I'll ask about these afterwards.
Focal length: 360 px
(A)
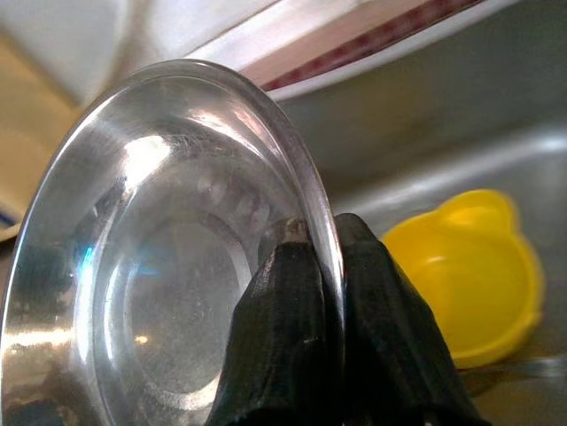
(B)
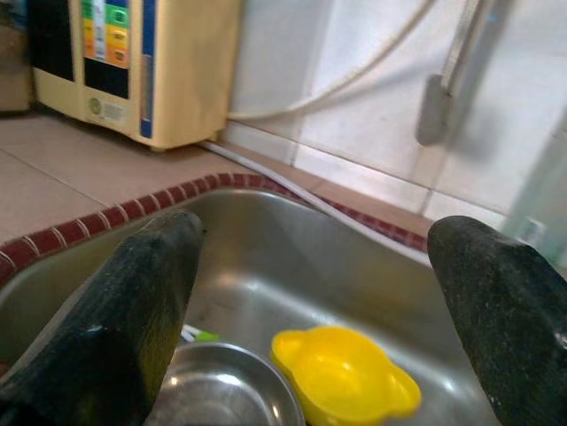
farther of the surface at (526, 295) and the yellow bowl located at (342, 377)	the yellow bowl located at (342, 377)
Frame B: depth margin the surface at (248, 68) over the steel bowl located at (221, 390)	16.9 centimeters
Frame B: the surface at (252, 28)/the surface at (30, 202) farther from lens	the surface at (252, 28)
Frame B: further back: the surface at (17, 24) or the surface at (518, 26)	the surface at (17, 24)
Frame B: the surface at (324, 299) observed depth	43.6 centimeters
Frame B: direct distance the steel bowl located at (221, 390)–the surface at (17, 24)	46.9 centimeters
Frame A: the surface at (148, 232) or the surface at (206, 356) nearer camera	the surface at (206, 356)
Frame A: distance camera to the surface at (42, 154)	30.7 centimeters
